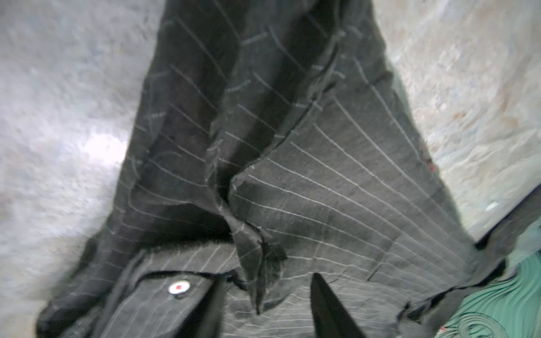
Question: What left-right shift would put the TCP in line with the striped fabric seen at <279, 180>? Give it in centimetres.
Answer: right: 0.7 cm

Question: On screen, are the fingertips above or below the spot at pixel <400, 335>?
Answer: above

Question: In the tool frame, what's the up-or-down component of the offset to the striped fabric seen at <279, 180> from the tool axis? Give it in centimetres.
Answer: up: 4.0 cm

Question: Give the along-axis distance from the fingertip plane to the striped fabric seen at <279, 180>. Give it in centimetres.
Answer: 2.5 cm

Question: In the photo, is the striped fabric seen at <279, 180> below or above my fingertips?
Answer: above

